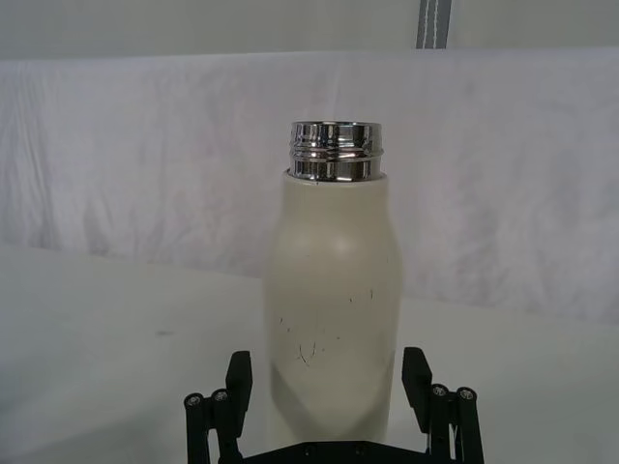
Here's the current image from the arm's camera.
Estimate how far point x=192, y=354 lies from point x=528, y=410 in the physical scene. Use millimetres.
302 millimeters
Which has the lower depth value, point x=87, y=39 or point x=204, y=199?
point x=204, y=199
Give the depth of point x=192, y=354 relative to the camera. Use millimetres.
374 millimeters
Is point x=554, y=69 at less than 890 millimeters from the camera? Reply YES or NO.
YES
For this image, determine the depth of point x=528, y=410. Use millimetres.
307 millimeters
